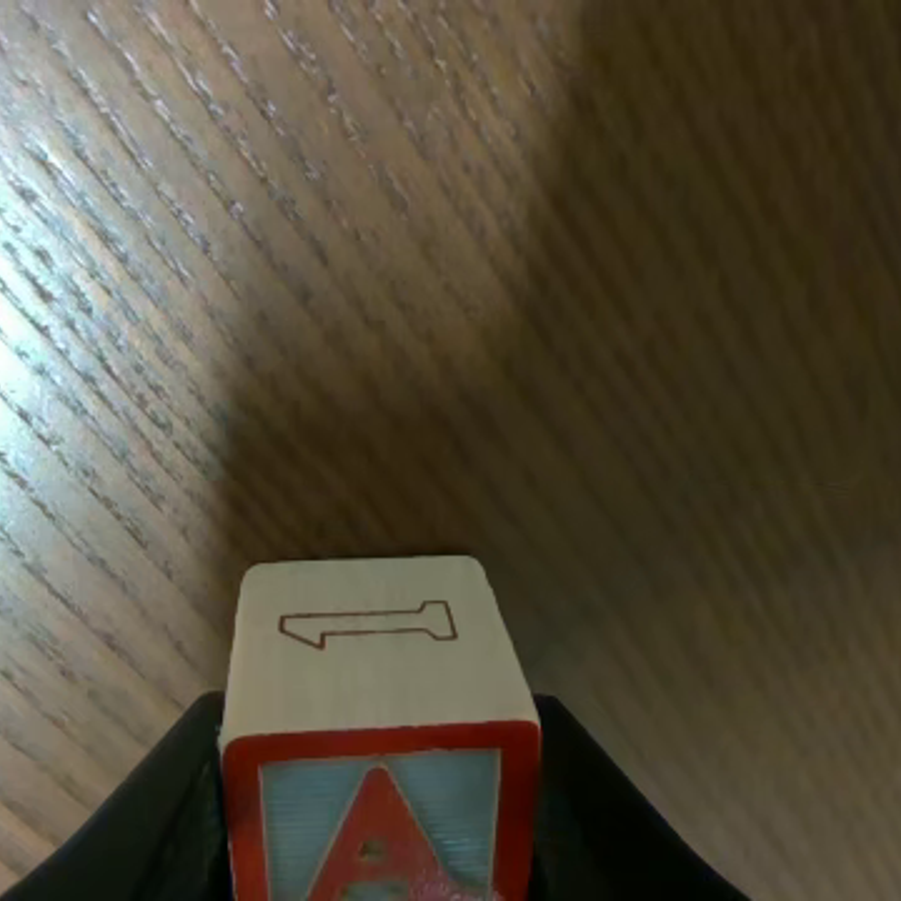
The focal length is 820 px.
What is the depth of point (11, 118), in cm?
7.8
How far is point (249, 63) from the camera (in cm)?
7.9
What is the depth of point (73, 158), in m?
0.080
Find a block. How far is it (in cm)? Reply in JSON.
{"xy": [381, 724], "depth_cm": 7.4}
